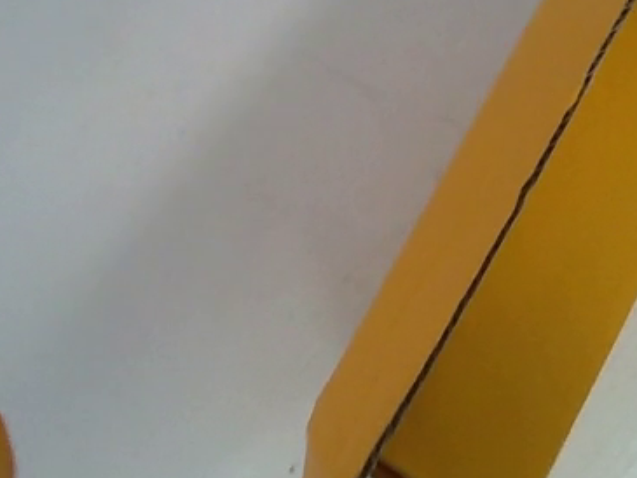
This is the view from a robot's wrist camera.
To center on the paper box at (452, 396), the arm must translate right.
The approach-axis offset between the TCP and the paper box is 3.6 cm.
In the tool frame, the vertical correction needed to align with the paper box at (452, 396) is 2.6 cm down.
